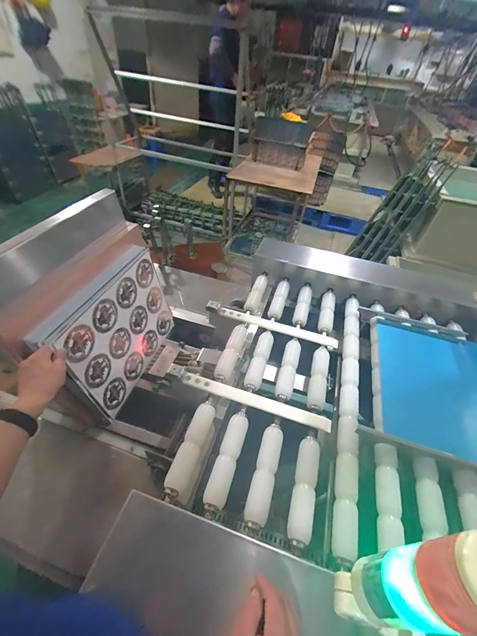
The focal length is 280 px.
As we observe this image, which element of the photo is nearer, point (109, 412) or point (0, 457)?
point (0, 457)

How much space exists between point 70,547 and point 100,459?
180mm

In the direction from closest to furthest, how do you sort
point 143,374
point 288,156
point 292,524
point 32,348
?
point 292,524
point 32,348
point 143,374
point 288,156

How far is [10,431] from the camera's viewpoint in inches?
17.92

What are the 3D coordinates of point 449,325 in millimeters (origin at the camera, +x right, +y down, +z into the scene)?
(667, 25, 879)

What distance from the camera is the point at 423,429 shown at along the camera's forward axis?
0.841m

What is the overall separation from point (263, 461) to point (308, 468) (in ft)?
0.302

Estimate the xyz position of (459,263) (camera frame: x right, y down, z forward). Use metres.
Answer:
(1.492, -0.367, 1.882)

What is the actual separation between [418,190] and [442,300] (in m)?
1.282

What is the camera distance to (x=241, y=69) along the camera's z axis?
5.358 feet

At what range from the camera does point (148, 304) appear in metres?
0.892

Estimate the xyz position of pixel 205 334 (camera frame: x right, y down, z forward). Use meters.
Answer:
(-0.127, 0.065, 1.084)

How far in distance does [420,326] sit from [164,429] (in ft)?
2.865

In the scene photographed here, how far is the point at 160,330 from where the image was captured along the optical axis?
38.16 inches

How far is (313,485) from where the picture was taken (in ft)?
1.806

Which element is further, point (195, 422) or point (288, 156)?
point (288, 156)

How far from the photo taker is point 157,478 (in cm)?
66.2

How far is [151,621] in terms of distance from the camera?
0.373 metres

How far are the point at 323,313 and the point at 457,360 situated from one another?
0.407 meters

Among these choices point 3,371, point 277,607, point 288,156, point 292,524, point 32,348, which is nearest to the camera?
point 277,607

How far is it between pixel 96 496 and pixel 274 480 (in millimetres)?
445

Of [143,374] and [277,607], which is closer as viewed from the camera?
[277,607]

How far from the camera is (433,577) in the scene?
193mm
